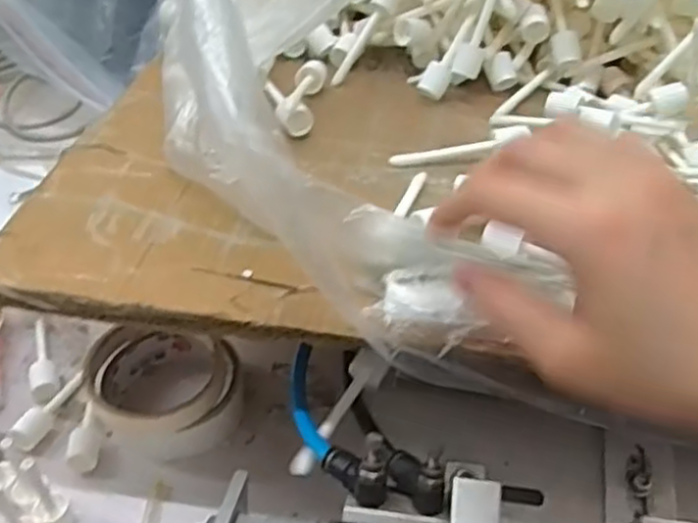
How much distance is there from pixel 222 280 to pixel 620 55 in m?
0.317

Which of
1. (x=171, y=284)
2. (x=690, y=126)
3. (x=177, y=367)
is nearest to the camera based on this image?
(x=171, y=284)

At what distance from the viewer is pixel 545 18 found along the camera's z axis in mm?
473

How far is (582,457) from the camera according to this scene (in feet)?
1.225

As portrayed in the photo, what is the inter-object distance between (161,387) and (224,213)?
0.536 feet

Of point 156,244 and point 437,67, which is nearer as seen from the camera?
point 156,244

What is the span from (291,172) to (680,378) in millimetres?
165

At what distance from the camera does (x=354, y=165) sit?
42.3cm

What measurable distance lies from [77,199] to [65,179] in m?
0.023

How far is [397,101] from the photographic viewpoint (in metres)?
0.482

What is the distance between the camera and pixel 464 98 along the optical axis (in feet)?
1.572

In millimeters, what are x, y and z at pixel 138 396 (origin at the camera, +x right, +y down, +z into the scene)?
(-141, 90, 474)

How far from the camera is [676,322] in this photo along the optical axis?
20.7 cm

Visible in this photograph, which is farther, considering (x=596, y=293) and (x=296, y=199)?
(x=296, y=199)

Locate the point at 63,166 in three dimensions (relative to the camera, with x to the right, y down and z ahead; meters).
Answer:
(-0.169, -0.057, 0.420)

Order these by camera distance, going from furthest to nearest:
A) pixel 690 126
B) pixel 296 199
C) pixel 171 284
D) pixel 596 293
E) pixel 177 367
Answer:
1. pixel 177 367
2. pixel 690 126
3. pixel 171 284
4. pixel 296 199
5. pixel 596 293

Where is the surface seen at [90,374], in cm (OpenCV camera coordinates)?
(-16.1, 7.0, 44.2)

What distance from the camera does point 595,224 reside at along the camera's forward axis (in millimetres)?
215

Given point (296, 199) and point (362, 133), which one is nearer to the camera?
point (296, 199)

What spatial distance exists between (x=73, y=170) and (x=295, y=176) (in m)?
0.186

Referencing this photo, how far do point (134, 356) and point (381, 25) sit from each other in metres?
0.284

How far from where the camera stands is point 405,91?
49.0 cm

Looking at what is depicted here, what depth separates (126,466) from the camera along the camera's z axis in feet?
1.406
